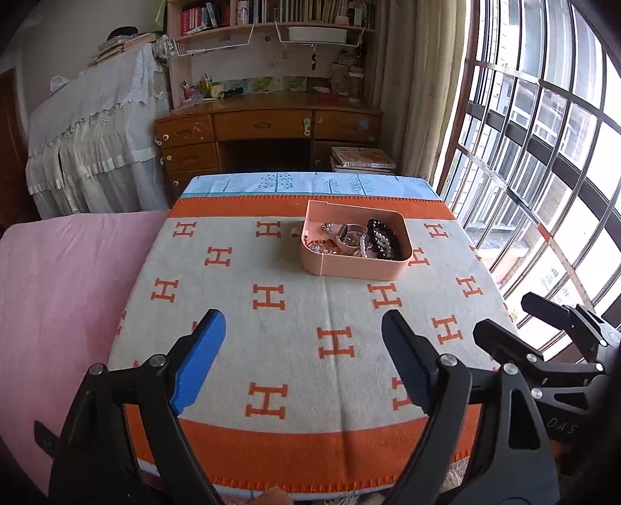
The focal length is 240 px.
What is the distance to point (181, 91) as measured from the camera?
1156 millimetres

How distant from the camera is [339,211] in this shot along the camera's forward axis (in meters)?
0.439

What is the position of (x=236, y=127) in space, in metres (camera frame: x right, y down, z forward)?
(-0.341, -0.587, 1.071)

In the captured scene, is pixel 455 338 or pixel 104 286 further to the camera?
pixel 104 286

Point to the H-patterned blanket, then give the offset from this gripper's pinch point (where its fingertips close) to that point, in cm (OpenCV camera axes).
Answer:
[295,311], offset (-1.3, 5.9, 19.7)

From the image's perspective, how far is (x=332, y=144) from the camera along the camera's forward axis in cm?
114.1

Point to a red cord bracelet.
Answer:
(322,246)

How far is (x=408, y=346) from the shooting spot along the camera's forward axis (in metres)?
0.085

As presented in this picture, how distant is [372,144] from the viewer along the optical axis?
3.738 ft

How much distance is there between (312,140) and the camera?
1141 mm

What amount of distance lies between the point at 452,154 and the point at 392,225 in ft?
2.414

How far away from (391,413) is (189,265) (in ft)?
1.248

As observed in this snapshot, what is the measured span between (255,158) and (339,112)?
572 millimetres

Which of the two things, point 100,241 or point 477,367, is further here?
point 100,241

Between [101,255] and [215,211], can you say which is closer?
[215,211]

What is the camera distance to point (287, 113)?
1030mm

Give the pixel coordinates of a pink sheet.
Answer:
(66,295)

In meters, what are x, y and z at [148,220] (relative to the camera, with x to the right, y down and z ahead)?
(-0.507, -0.079, 0.657)

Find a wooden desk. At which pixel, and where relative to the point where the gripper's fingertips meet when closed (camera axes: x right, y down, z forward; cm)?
(268, 132), offset (-18.2, -59.2, 96.6)

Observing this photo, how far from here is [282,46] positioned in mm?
1171

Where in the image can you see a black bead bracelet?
[382, 237]

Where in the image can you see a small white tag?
(295, 233)

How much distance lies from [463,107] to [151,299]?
3.897 feet
